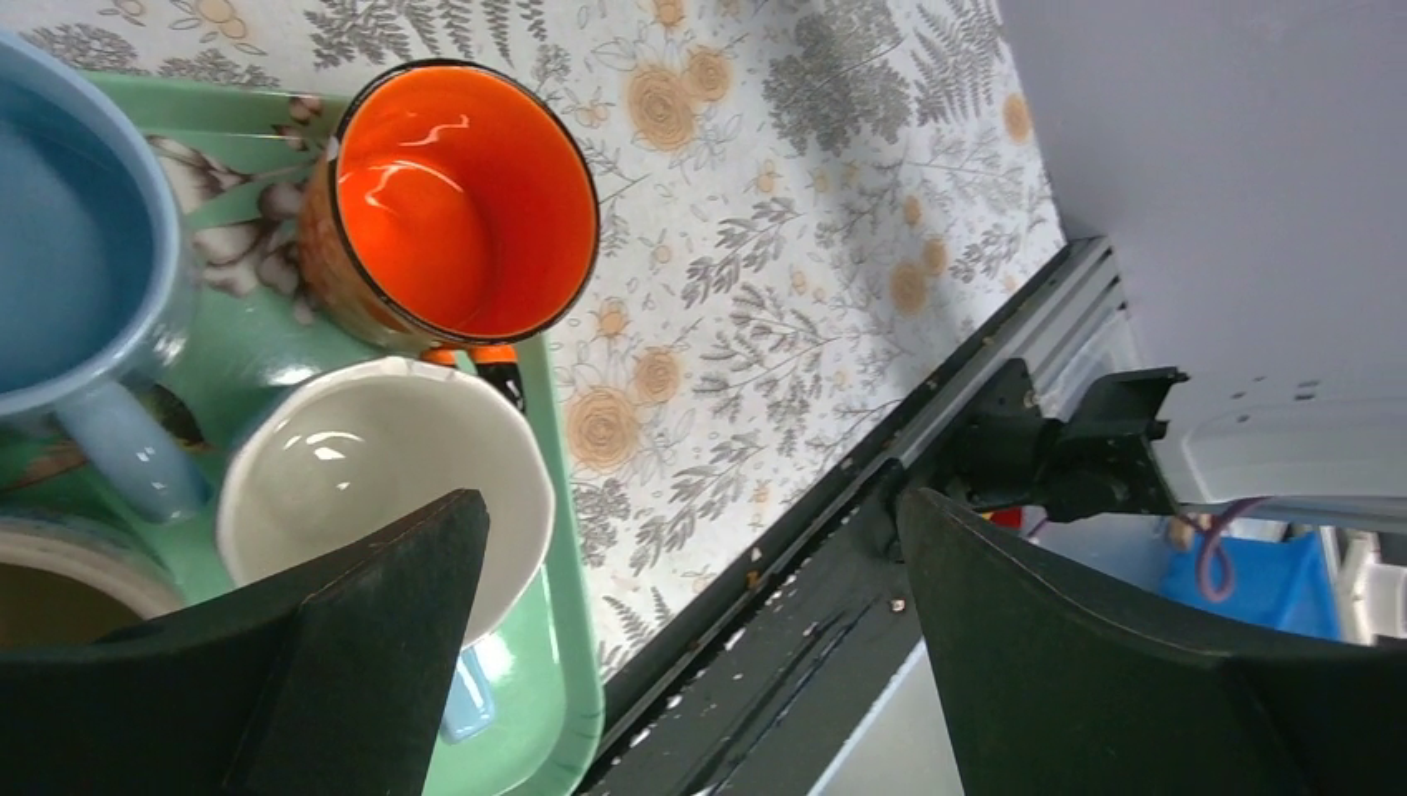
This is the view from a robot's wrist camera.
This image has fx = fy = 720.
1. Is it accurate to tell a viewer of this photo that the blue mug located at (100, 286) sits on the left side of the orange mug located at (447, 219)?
Yes
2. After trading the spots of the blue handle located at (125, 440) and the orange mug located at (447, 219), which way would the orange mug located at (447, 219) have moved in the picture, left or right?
Left
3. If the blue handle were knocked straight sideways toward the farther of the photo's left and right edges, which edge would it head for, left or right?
Right
